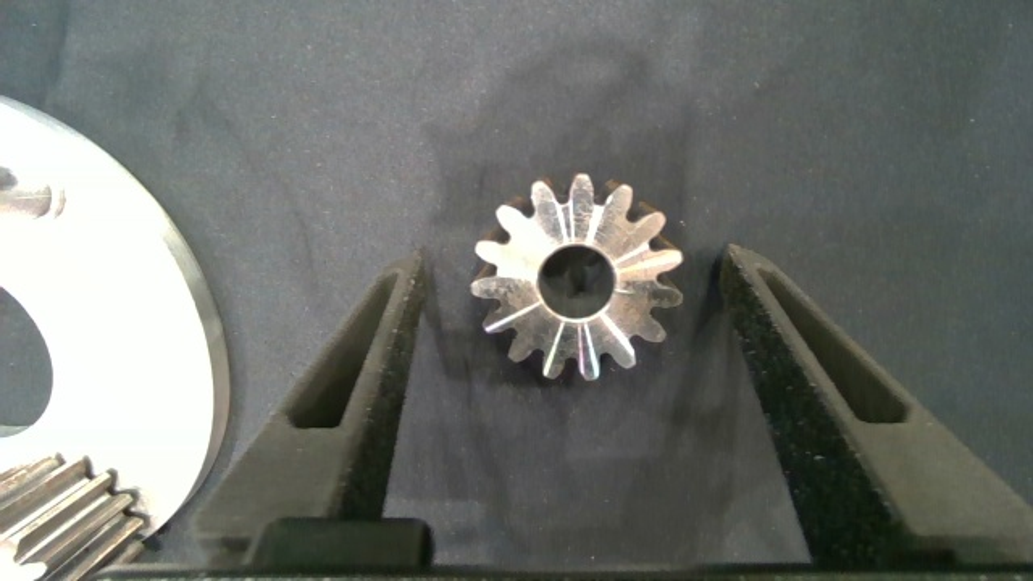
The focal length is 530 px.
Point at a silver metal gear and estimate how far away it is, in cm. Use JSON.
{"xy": [575, 244], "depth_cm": 11.4}
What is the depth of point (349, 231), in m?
0.130
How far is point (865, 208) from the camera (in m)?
0.119
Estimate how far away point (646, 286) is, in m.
0.113
